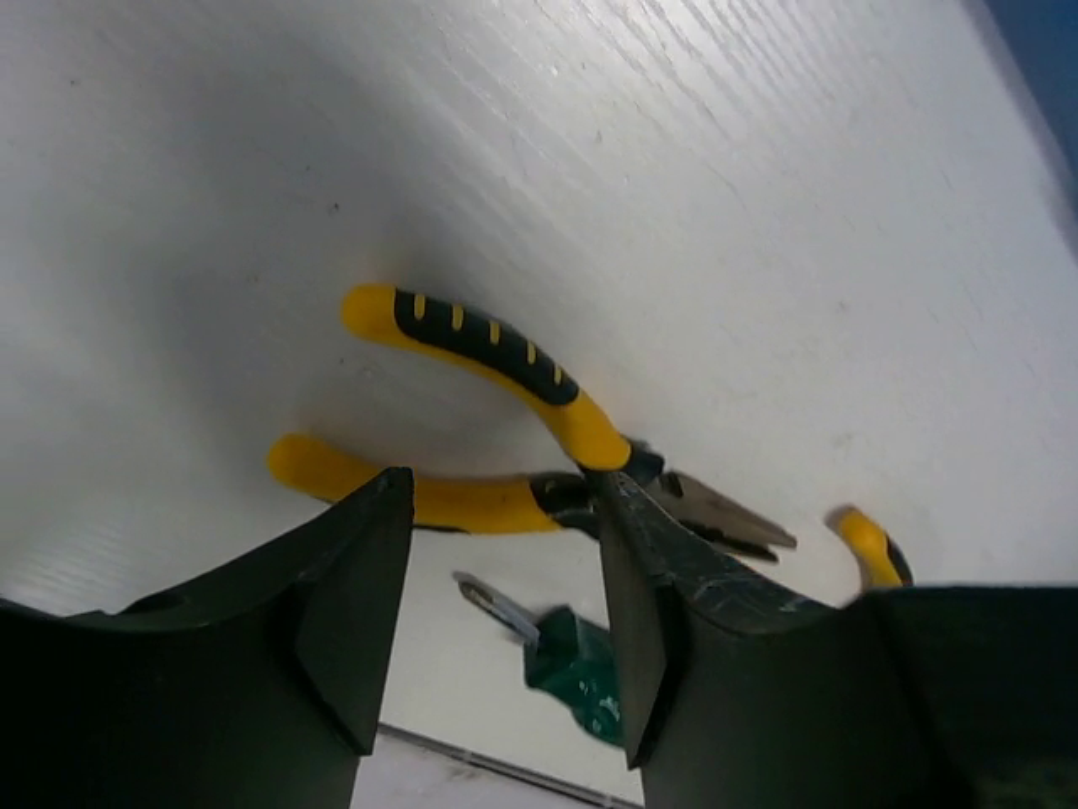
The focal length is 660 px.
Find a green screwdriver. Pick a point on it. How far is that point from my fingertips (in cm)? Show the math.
Where the fingertips would meet: pixel (502, 485), depth ≈ 14.9 cm
Green screwdriver: pixel (570, 666), depth ≈ 22.0 cm
Ahead = object depth - fingertip depth = 22.0 - 14.9 = 7.1 cm
Right of the fingertips ≈ 2.0 cm
Down from the fingertips ≈ 6.9 cm
Straight-line distance = √(ahead² + right² + down²) = √(7.1² + 2.0² + 6.9²) = 10.1 cm
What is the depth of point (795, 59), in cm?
13.6
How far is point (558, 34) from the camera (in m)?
0.128
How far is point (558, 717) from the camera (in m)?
0.280
